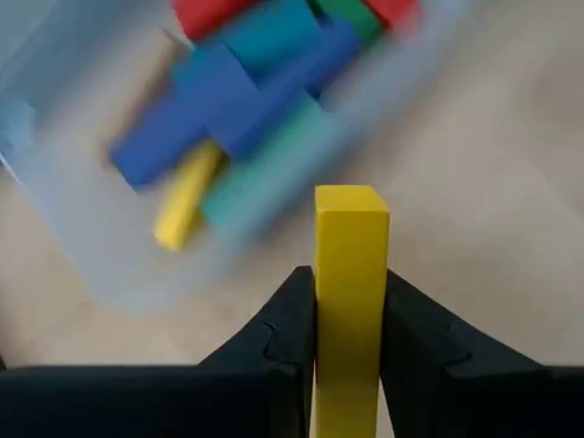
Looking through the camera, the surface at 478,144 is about 6.9 in away.
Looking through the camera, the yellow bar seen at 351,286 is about 3.2 in away.
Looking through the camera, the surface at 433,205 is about 7.0 in away.
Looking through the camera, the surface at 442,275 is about 6.9 in away.
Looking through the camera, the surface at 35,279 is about 9.7 in away.
